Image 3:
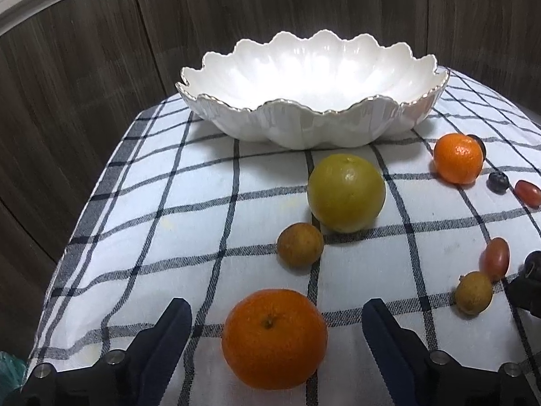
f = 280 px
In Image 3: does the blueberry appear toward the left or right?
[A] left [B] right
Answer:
B
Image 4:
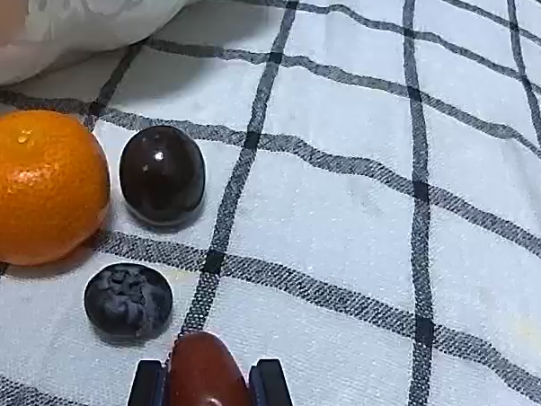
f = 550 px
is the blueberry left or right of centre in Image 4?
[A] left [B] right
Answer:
A
